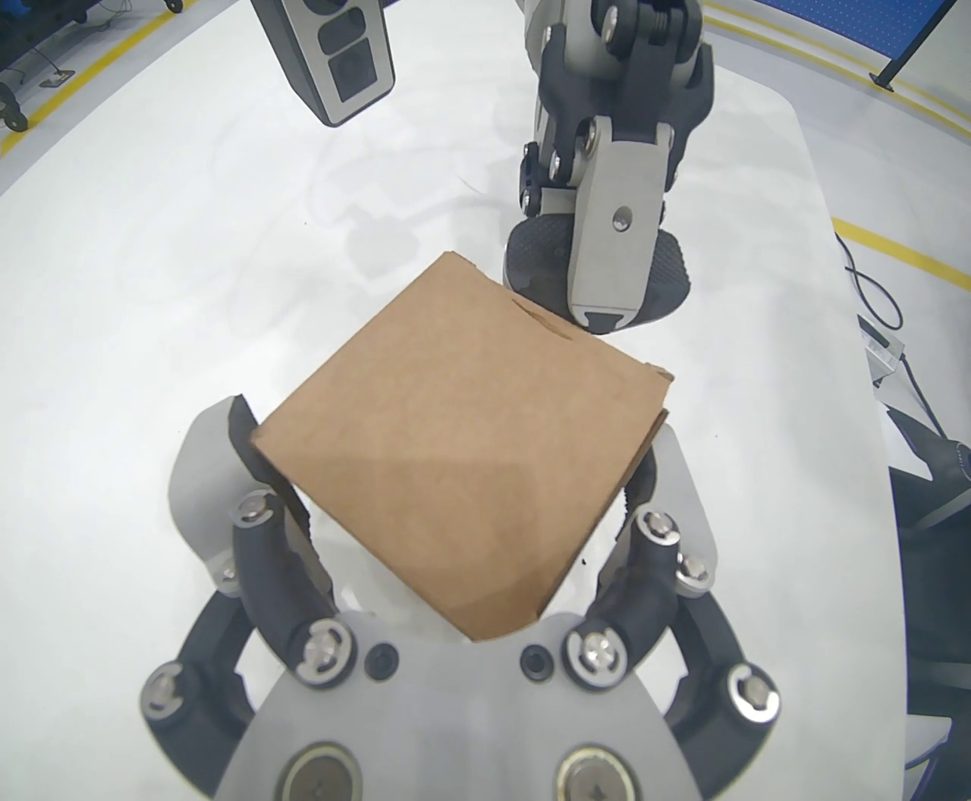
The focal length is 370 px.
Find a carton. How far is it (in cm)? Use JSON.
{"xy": [463, 462], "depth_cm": 9.0}
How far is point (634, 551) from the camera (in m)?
0.08
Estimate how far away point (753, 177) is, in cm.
29.7
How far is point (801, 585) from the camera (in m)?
0.17
